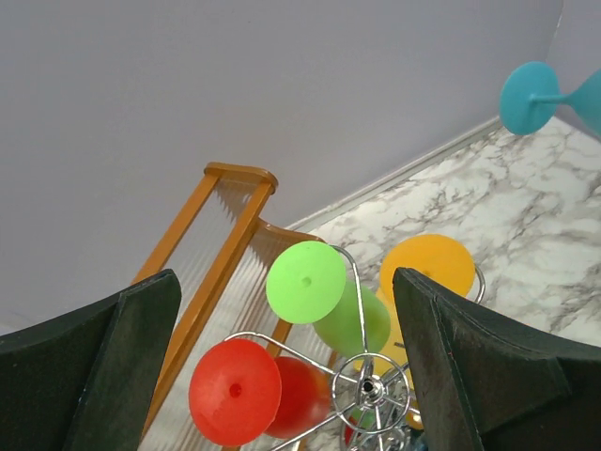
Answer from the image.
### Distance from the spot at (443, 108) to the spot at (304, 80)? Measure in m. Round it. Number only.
0.34

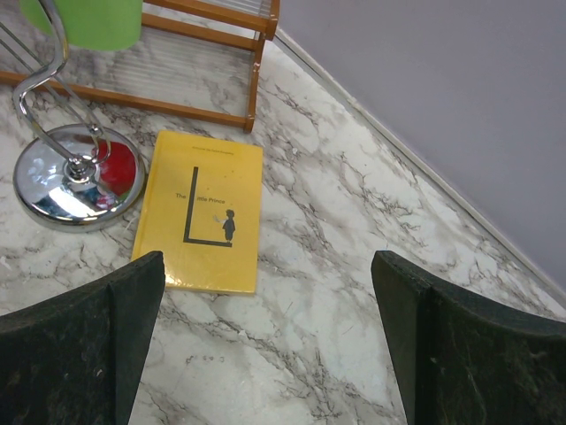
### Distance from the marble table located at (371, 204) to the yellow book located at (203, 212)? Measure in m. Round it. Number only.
0.26

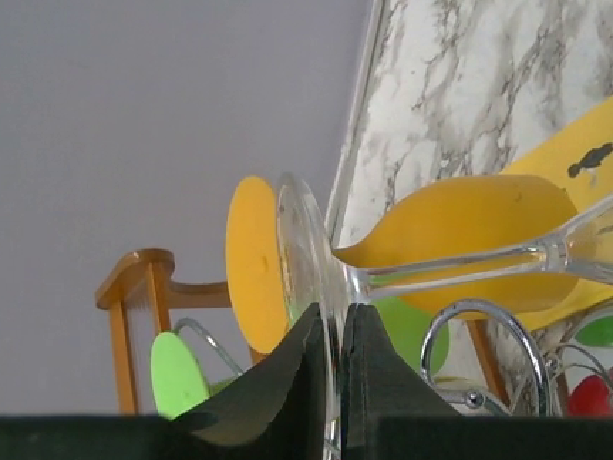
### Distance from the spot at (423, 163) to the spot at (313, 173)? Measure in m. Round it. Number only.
0.17

